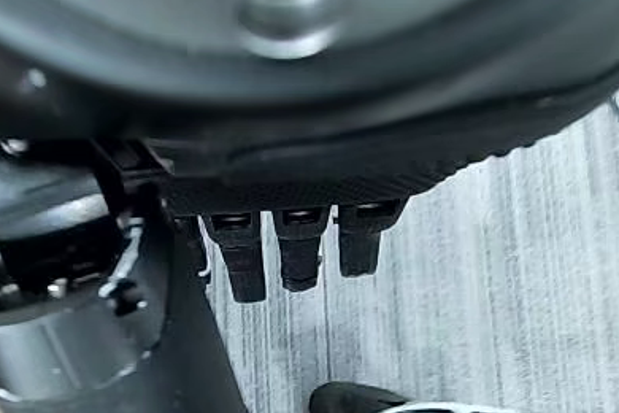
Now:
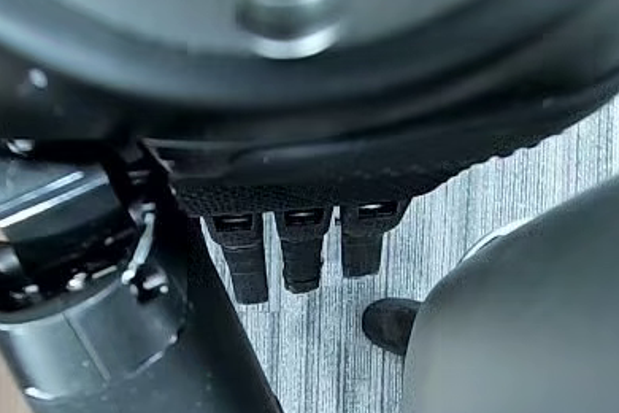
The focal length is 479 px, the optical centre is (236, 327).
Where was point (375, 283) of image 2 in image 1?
[324, 368]
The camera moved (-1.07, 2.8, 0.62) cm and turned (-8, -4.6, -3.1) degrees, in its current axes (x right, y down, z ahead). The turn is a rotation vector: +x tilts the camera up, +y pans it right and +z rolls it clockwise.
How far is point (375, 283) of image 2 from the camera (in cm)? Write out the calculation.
In image 1: (324, 368)
Lens distortion: small
Corrected for the turn = (324, 368) rotated by (8, 4.6, 3.1) degrees = (364, 307)
Shift in y = 307 − 283 = 24 px
Pixels from centre = 307 − 327 = -20 px
Depth = (focal length × move down − pixels from centre × move ahead) ÷ shift = (479 × 2.8 − (-20) × 0.62) ÷ 24 = (1341.2 − (-12.4)) ÷ 24 = 1353.6 ÷ 24 = 56.4 cm
